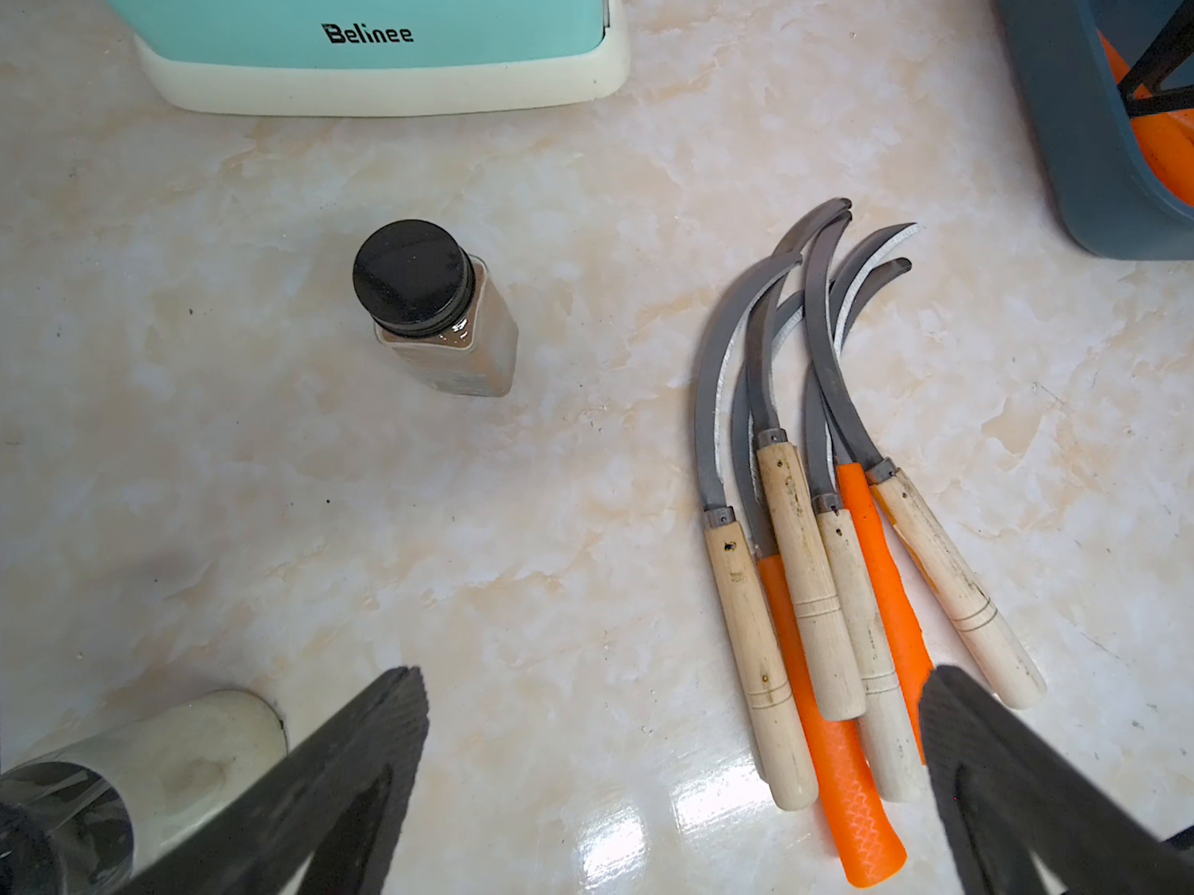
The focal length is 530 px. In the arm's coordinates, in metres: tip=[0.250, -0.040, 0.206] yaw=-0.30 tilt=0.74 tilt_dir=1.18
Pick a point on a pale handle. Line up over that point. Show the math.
Pale handle: at (753, 639)
Where the gripper would land: (639, 604)
Gap right in the picture ≈ 0.055 m
Gap up in the picture ≈ -0.014 m
Picture right, in the arm's axes = (cos(yaw), sin(yaw)) = (cos(-0.30), sin(-0.30)) = (0.955, -0.296)
Picture up, in the arm's axes = (-sin(yaw), cos(yaw)) = (0.296, 0.955)
Move = gap right * picture right + gap up * picture up = 0.055 * (0.955, -0.296) + (-0.014) * (0.296, 0.955) = (0.048, -0.030) m
Target = tip + move = (0.250, -0.040) + (0.048, -0.030) = (0.298, -0.070) m
Length of the move = sqrt(0.048^2 + (-0.030)^2) = 0.057 m
Lined up before moving (within 0.02 m)? 0.057 >= 0.02, so no
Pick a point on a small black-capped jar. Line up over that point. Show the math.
Small black-capped jar: at (425, 289)
Where the gripper would land: (639, 604)
Gap right in the picture ≈ -0.086 m
Gap up in the picture ≈ 0.116 m
Picture right, in the arm's axes = (cos(yaw), sin(yaw)) = (cos(-0.30), sin(-0.30)) = (0.955, -0.296)
Picture up, in the arm's axes = (-sin(yaw), cos(yaw)) = (0.296, 0.955)
Move = gap right * picture right + gap up * picture up = -0.086 * (0.955, -0.296) + 0.116 * (0.296, 0.955) = (-0.048, 0.136) m
Target = tip + move = (0.250, -0.040) + (-0.048, 0.136) = (0.202, 0.096) m
Length of the move = sqrt((-0.048)^2 + 0.136^2) = 0.144 m
Lined up before moving (within 0.02 m)? 0.144 >= 0.02, so no
